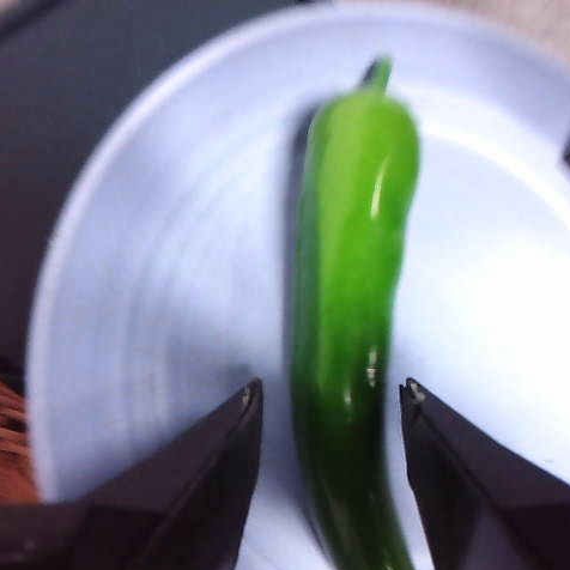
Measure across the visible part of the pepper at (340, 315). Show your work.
True span ≈ 2.8 cm
Opposite edges: (291, 315), (392, 316)
Span in pixels = √((392 - 291)² + (316 - 315)²) = 101 px
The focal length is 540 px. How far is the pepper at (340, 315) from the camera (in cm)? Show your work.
Distance from the camera = focal length · true span / span in pixels = 540 · 2.8 / 101 = 15.0 cm
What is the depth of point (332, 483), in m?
0.141
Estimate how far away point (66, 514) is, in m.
0.056
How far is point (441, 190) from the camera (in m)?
0.196
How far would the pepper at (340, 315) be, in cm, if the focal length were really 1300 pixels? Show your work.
Distance from the camera = focal length · true span / span in pixels = 1300 · 2.8 / 101 = 36.0 cm
